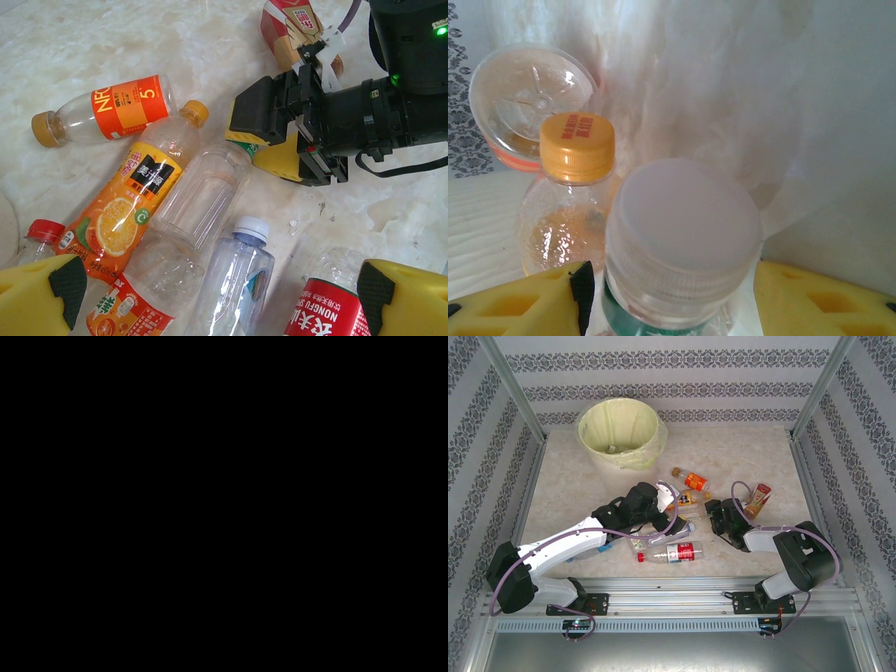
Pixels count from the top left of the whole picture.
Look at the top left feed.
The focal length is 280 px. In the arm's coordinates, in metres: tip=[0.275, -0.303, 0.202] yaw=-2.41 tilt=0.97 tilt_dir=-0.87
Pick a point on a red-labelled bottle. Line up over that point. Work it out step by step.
Red-labelled bottle: at (330, 309)
Spot straight below the gripper: (215, 302)
Error right in the image ≈ 0.085 m
Error up in the image ≈ -0.005 m
Image right, in the arm's axes = (cos(yaw), sin(yaw)) = (cos(-2.41), sin(-2.41)) = (-0.744, -0.668)
Image up, in the arm's axes = (-sin(yaw), cos(yaw)) = (0.668, -0.744)
Move = error right × image right + error up × image up = 0.085 × (-0.744, -0.668) + (-0.005) × (0.668, -0.744) = (-0.067, -0.053) m
Goal = tip + move = (0.275, -0.303) + (-0.067, -0.053) = (0.208, -0.356) m
Length of the move = √((-0.067)² + (-0.053)²) = 0.085 m
Already lined up (within 0.02 m)? 0.085 ≥ 0.02, so no
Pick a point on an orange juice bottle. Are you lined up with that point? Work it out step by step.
Orange juice bottle: at (133, 203)
Spot straight below the gripper: (215, 302)
Error right in the image ≈ -0.074 m
Error up in the image ≈ 0.078 m
Image right, in the arm's axes = (cos(yaw), sin(yaw)) = (cos(-2.41), sin(-2.41)) = (-0.744, -0.668)
Image up, in the arm's axes = (-sin(yaw), cos(yaw)) = (0.668, -0.744)
Move = error right × image right + error up × image up = -0.074 × (-0.744, -0.668) + 0.078 × (0.668, -0.744) = (0.107, -0.009) m
Goal = tip + move = (0.275, -0.303) + (0.107, -0.009) = (0.382, -0.312) m
Length of the move = √(0.107² + (-0.009)²) = 0.107 m
Lined up (within 0.02 m)? 0.107 ≥ 0.02, so no
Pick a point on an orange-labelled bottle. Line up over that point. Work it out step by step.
Orange-labelled bottle: at (119, 109)
Spot straight below the gripper: (215, 302)
Error right in the image ≈ -0.103 m
Error up in the image ≈ 0.183 m
Image right, in the arm's axes = (cos(yaw), sin(yaw)) = (cos(-2.41), sin(-2.41)) = (-0.744, -0.668)
Image up, in the arm's axes = (-sin(yaw), cos(yaw)) = (0.668, -0.744)
Move = error right × image right + error up × image up = -0.103 × (-0.744, -0.668) + 0.183 × (0.668, -0.744) = (0.199, -0.067) m
Goal = tip + move = (0.275, -0.303) + (0.199, -0.067) = (0.474, -0.370) m
Length of the move = √(0.199² + (-0.067)²) = 0.210 m
Already lined up (within 0.02 m)? 0.210 ≥ 0.02, so no
